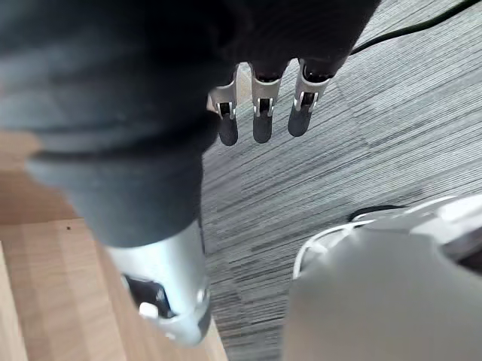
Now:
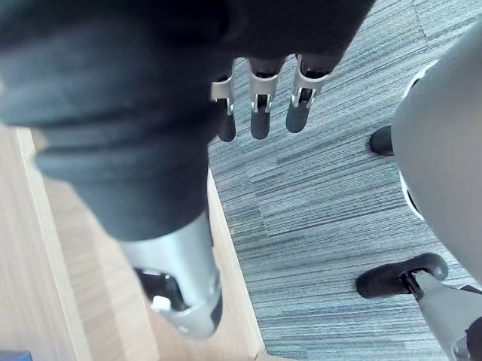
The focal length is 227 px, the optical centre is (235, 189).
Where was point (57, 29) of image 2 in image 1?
on the gripper
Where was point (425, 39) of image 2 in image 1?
[368, 147]
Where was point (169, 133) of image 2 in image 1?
on the gripper
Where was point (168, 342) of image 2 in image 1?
out of view
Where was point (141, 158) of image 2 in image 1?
on the gripper
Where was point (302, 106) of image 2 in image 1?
on the gripper
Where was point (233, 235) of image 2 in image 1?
[217, 320]
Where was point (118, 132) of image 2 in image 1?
on the gripper
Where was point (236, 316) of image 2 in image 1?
out of view
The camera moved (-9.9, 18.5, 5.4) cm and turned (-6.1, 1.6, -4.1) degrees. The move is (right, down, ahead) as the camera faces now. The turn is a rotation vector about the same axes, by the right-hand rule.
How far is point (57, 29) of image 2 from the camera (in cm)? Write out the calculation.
Same point in image 1: it moves with the camera, so can't triangulate
Depth ≈ 3.8 cm
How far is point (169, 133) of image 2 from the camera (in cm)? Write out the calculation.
Same point in image 1: it moves with the camera, so can't triangulate
Depth ≈ 5.2 cm
